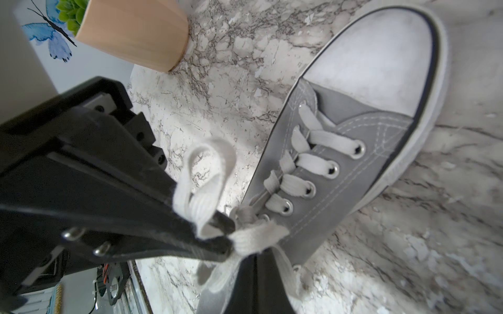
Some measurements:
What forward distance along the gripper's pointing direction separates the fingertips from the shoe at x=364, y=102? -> 3.3 centimeters.
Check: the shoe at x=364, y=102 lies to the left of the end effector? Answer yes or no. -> No.
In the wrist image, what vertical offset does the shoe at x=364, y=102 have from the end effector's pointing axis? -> Up by 7.0 centimeters.
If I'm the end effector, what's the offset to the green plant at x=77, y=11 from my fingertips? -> Left by 23.6 centimeters, up by 14.4 centimeters and forward by 22.5 centimeters.
